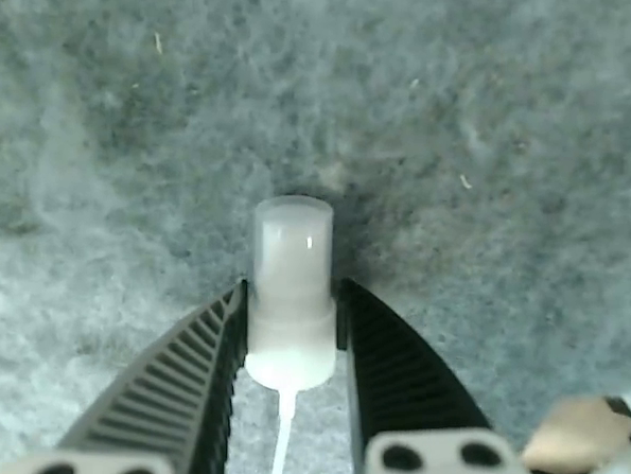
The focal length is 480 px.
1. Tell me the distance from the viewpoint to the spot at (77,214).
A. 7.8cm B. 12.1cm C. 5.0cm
B
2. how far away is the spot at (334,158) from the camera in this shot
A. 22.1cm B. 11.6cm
B
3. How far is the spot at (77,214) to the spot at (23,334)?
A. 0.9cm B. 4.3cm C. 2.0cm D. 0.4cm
B
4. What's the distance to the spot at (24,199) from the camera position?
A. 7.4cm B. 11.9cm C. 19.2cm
B
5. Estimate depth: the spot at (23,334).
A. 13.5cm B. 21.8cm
A
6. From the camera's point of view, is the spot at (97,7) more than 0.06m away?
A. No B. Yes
B
